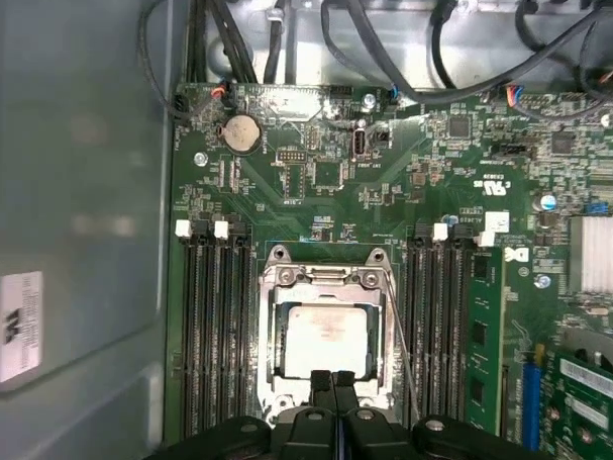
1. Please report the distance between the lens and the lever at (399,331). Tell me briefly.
In camera coordinates, the lever at (399,331) has a depth of 0.221m.
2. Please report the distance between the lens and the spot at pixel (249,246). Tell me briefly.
In camera coordinates, the spot at pixel (249,246) has a depth of 0.224m.
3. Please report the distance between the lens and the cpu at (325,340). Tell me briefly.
In camera coordinates, the cpu at (325,340) has a depth of 0.216m.
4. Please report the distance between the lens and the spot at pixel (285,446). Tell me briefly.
In camera coordinates, the spot at pixel (285,446) has a depth of 0.094m.
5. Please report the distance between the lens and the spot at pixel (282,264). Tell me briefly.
In camera coordinates, the spot at pixel (282,264) has a depth of 0.221m.
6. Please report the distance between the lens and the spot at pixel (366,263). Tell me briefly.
In camera coordinates, the spot at pixel (366,263) has a depth of 0.223m.
